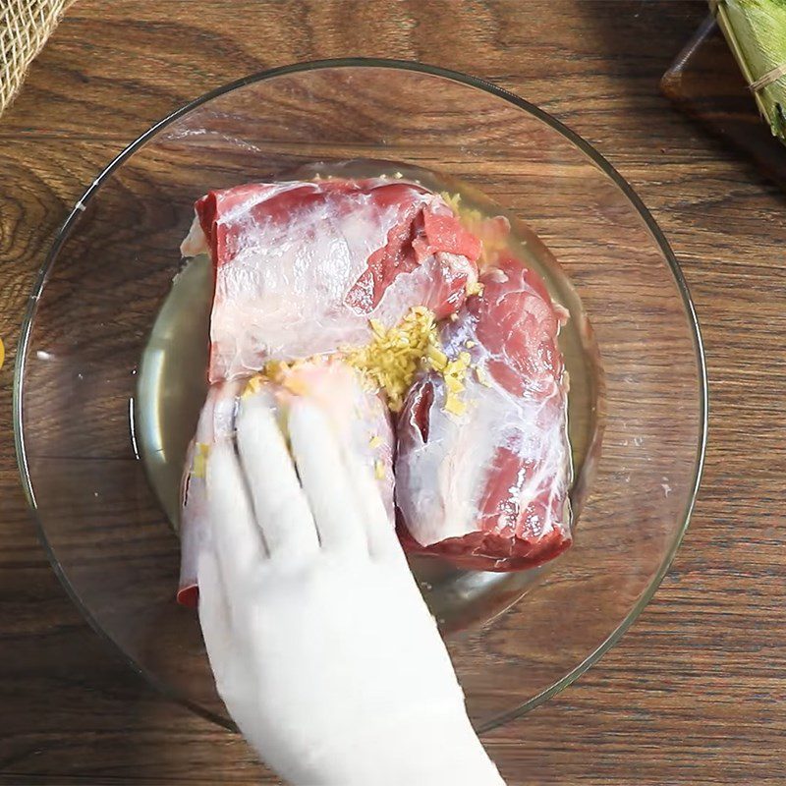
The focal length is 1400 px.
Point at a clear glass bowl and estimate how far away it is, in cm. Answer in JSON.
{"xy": [270, 143], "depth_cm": 59.1}
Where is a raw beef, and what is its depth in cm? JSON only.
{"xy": [495, 438], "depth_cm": 54.6}
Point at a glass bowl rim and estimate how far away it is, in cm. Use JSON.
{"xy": [464, 82], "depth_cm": 57.2}
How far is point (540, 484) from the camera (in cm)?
54.8
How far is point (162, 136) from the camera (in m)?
0.575
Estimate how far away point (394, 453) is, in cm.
55.4
